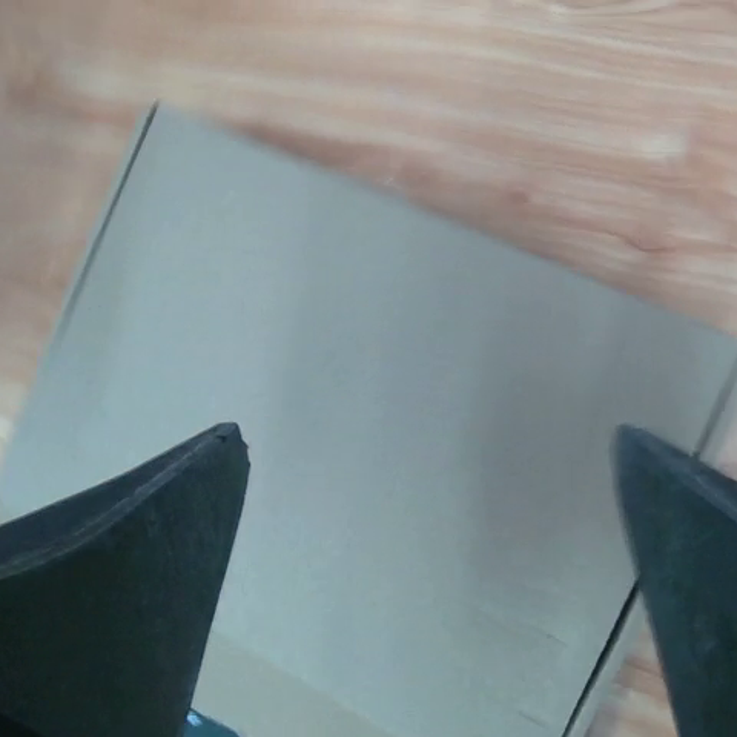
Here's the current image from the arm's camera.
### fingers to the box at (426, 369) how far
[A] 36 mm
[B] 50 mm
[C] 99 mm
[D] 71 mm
C

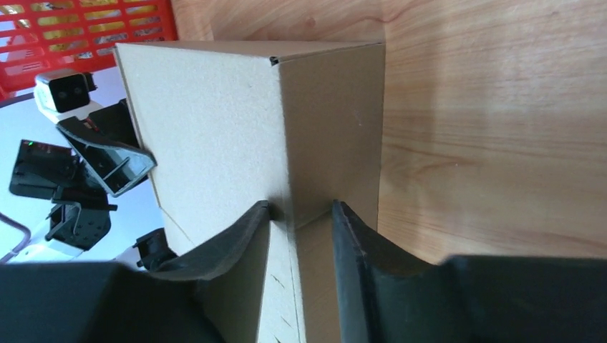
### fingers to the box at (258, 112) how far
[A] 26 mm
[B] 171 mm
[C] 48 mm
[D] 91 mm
C

